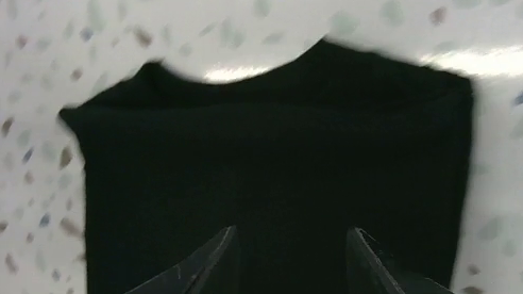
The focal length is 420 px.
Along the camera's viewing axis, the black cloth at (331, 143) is 22.5 centimeters out.
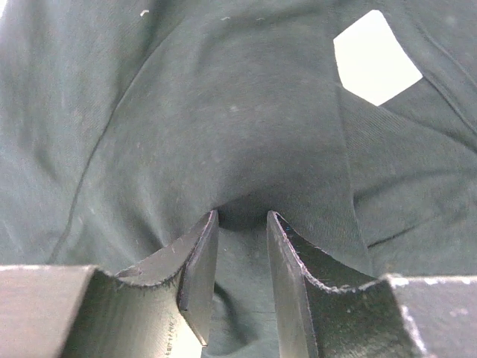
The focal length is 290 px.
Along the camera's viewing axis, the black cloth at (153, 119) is 14.2 centimeters out.
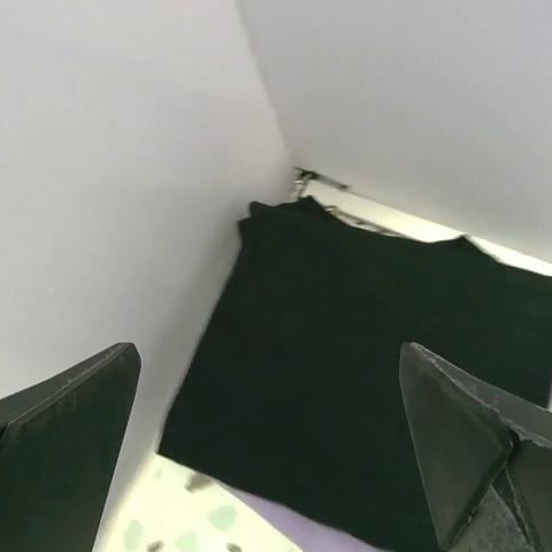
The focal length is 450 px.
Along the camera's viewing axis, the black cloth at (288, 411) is 33.8 centimeters out.
